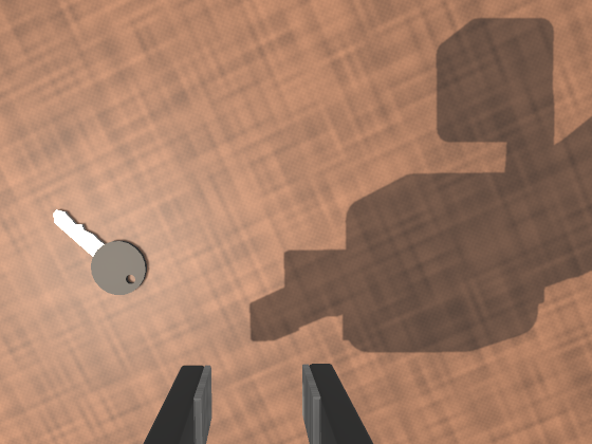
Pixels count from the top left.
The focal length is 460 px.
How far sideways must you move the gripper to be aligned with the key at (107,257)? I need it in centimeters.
Left by 6.3 centimeters.

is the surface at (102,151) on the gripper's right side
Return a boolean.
False

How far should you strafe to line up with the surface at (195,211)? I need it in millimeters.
Left by 26 millimeters.

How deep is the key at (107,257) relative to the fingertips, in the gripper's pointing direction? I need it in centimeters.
Approx. 5.1 centimeters.

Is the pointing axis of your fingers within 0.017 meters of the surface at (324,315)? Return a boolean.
False

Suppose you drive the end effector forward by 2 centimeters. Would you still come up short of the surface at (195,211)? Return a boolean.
True

